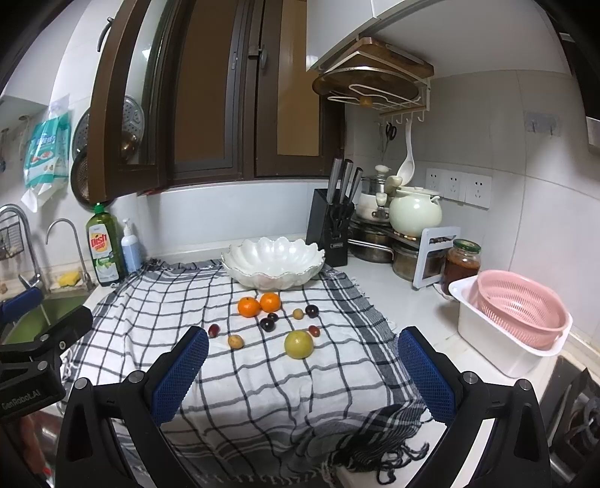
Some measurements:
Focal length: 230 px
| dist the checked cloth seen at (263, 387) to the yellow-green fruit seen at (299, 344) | 9.1cm |
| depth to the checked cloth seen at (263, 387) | 29.8cm |
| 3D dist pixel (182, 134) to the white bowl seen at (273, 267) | 62.2cm |
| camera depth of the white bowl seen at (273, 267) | 70.1cm |
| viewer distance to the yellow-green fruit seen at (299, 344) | 35.3cm |
